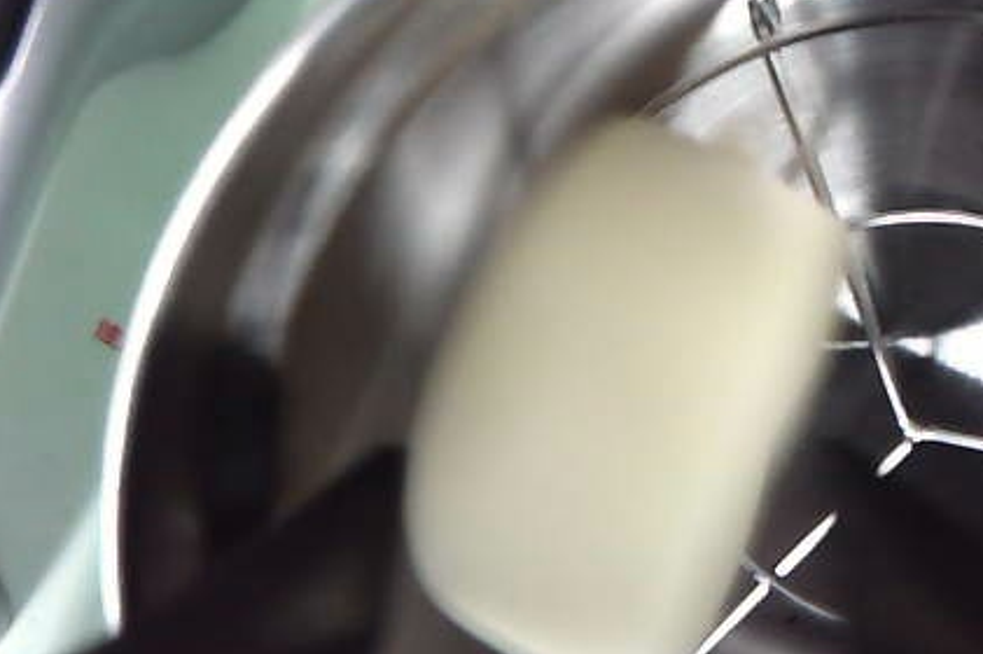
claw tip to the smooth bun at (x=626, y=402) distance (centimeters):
2.5
